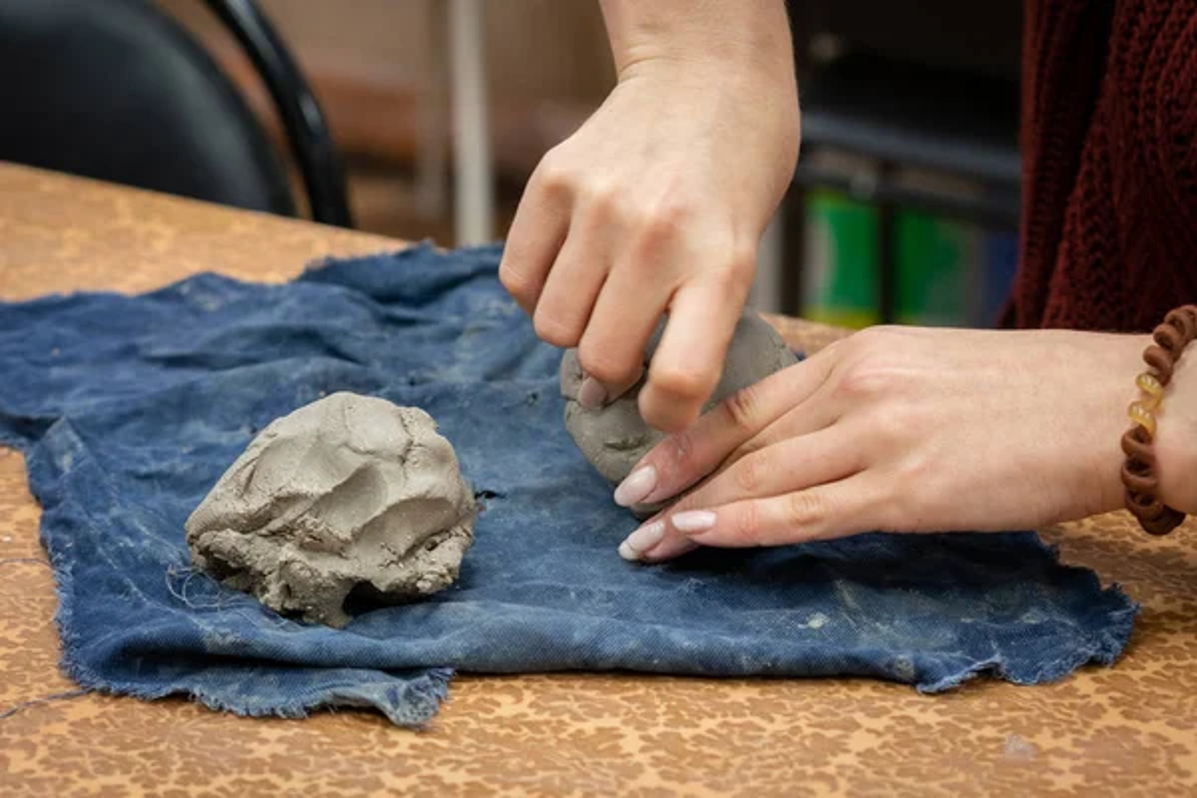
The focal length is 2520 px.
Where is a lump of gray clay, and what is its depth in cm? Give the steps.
Location: (338, 511)
Edges: (188, 543), (465, 483)
Apparent span = sqrt((465 - 188)^2 + (543 - 483)^2) = 283 px
Physical span ≈ 10.0 cm
Distance from the camera = focal length * physical span / apparent span = 2520 * 10.0 / 283 = 89.0 cm
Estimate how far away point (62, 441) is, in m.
1.00
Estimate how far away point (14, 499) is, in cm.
97.9
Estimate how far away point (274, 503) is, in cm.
88.4
